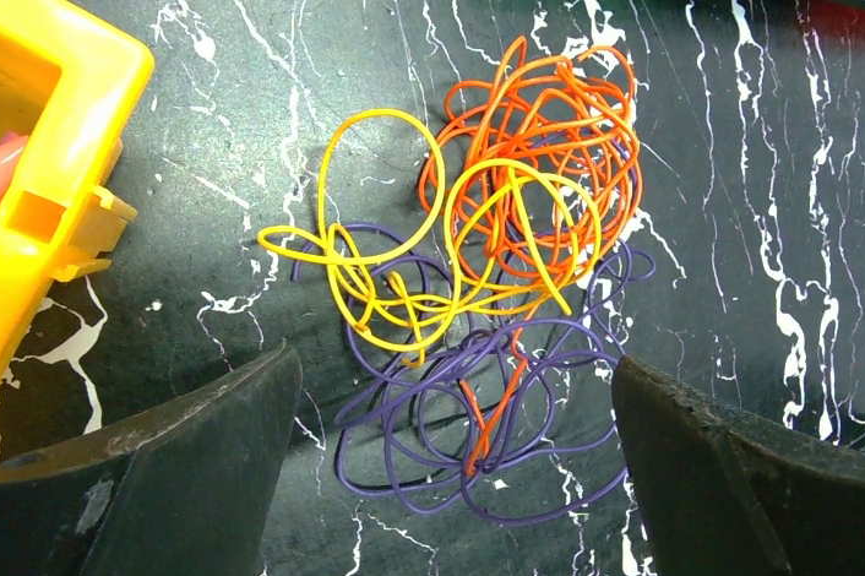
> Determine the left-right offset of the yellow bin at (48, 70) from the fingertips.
7.0 centimetres to the left, more or less.
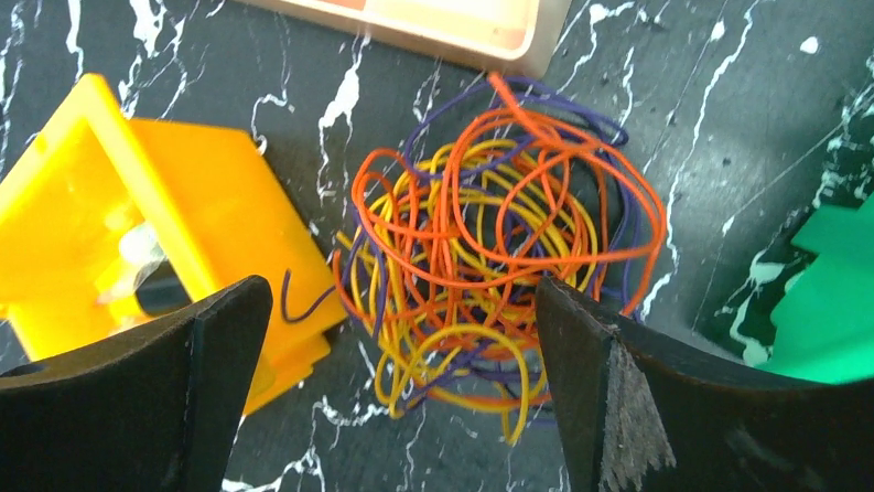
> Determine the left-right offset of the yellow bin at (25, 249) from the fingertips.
17.0 centimetres to the left, more or less.
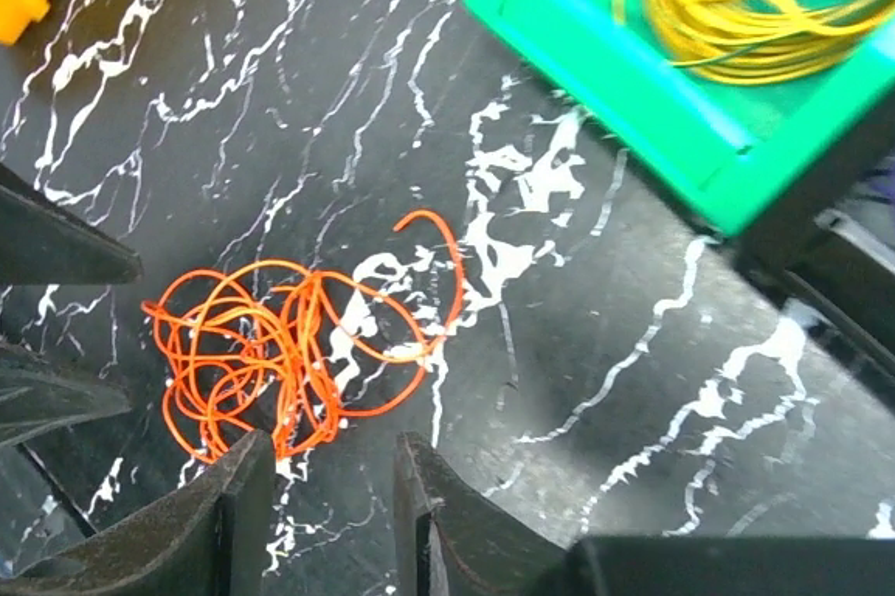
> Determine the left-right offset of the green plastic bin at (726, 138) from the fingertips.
11.0 centimetres to the right, more or less.
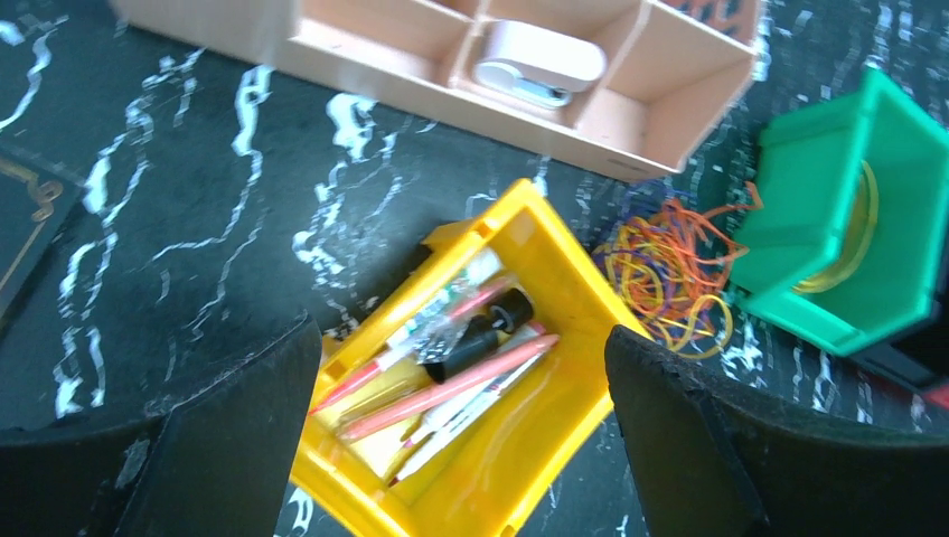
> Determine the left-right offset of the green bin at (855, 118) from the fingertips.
26.8 centimetres to the right, more or less.
